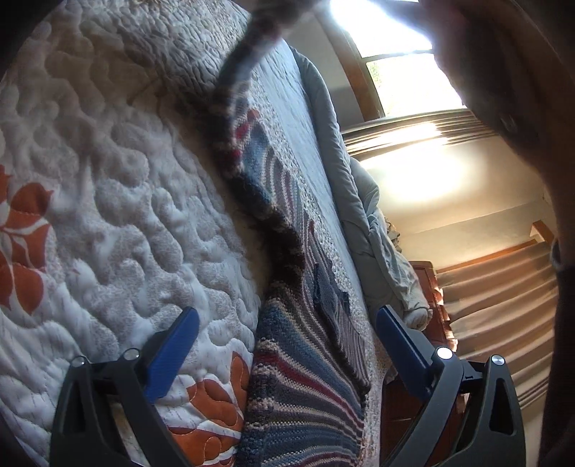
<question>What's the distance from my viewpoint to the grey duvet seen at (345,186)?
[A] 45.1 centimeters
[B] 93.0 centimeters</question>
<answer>[B] 93.0 centimeters</answer>
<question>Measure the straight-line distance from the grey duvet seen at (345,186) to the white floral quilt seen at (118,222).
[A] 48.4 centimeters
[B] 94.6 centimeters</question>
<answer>[B] 94.6 centimeters</answer>
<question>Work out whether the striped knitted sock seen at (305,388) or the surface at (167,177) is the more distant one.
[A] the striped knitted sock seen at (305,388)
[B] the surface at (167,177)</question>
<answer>[A] the striped knitted sock seen at (305,388)</answer>
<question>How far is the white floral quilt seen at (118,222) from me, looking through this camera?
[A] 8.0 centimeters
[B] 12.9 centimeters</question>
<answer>[A] 8.0 centimeters</answer>
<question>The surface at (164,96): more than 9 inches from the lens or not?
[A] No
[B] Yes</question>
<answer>[A] No</answer>
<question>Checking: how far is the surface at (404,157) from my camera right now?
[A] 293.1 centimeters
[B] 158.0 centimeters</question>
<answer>[B] 158.0 centimeters</answer>
